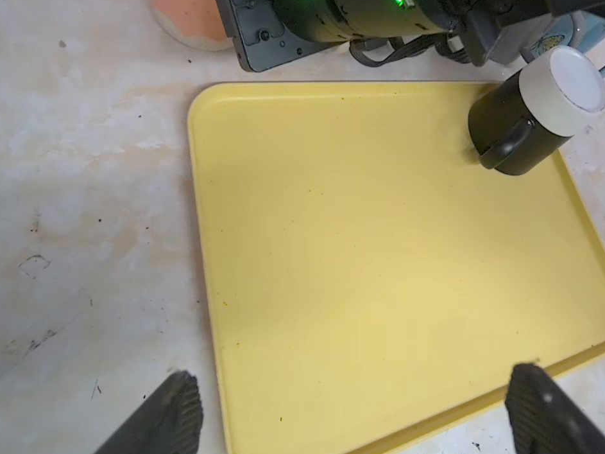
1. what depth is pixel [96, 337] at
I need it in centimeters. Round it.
It's about 29 centimeters away.
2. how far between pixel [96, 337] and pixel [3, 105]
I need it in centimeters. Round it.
Around 16 centimeters, point to point.
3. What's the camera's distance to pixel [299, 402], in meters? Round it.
I'd say 0.31 meters.
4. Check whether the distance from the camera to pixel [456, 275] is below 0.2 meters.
No
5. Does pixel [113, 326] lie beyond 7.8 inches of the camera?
Yes
